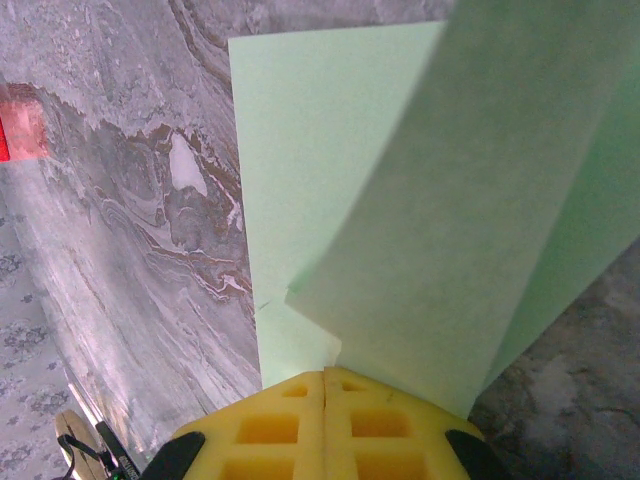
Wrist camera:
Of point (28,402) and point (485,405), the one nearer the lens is point (485,405).
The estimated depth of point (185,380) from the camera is 17.8 cm.
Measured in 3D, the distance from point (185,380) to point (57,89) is 15.3 cm.
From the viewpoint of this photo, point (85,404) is 53.4 cm away.
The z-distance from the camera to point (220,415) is 7.0 cm.
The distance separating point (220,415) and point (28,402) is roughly 68.9 cm.
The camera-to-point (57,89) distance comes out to 18.8 cm.
